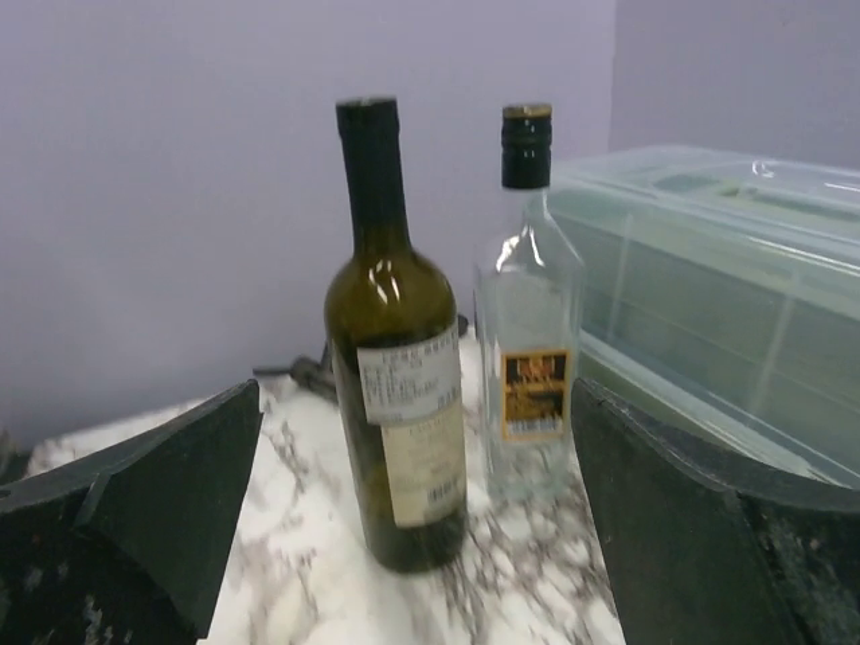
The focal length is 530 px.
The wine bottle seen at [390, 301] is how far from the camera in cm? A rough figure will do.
~26 cm

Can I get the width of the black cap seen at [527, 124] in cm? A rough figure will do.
~3 cm

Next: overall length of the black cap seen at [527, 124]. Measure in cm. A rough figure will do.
~5 cm

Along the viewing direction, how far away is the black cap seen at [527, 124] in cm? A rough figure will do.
~29 cm

